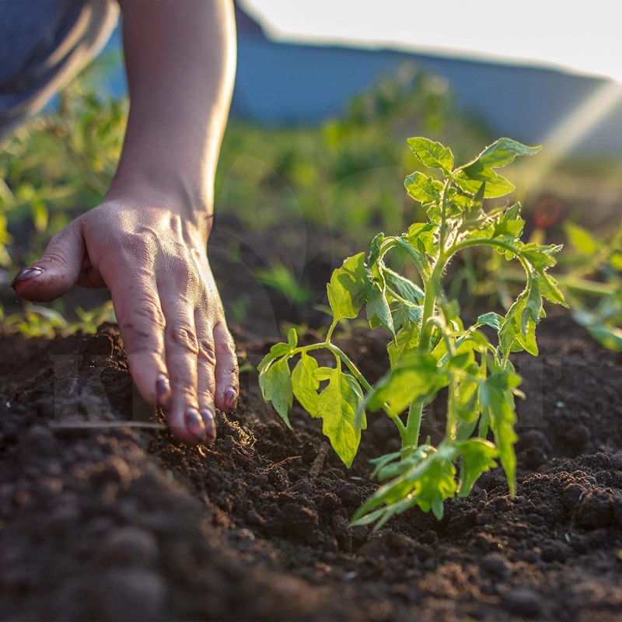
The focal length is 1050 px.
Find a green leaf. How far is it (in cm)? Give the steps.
Location: (501, 425)
Edge pixels: (489, 379), (514, 494)
Size in pixels = √((514 - 489)² + (494 - 379)²) = 118 px
Real size ≈ 6.7 cm
Depth = focal length · real size / size in pixels = 1050 · 6.7 / 118 = 59.6 cm
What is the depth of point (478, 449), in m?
0.61
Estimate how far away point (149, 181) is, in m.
0.86
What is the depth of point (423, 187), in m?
0.69
